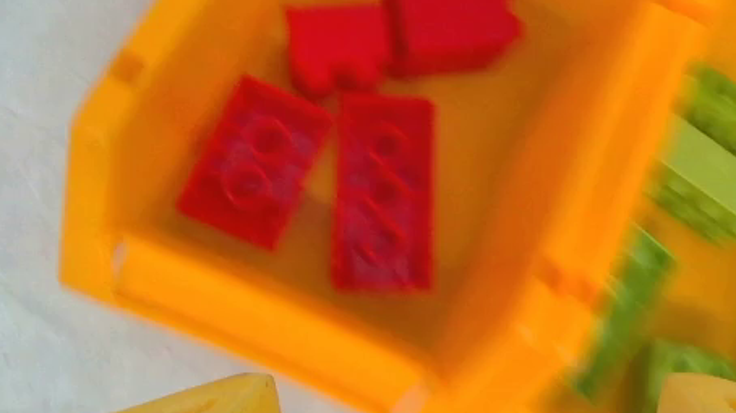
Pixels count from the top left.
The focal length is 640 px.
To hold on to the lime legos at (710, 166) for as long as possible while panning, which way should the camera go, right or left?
right
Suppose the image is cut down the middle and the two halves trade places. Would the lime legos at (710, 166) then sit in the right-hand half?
no
